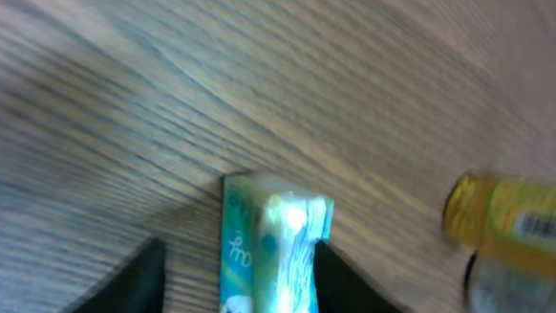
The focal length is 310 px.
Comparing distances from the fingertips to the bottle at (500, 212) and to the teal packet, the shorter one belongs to the teal packet.
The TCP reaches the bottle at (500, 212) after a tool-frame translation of 16.9 cm right, 5.9 cm down and 9.7 cm forward.
